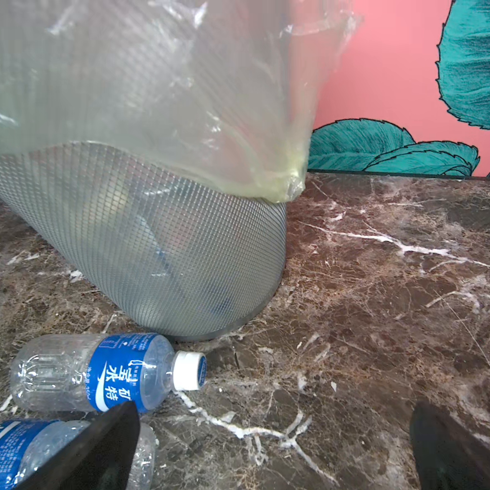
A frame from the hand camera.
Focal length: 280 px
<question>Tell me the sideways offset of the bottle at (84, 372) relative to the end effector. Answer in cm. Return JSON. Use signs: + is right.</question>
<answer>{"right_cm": -15.3}</answer>
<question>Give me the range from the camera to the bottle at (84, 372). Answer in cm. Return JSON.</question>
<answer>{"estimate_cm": 23.4}</answer>
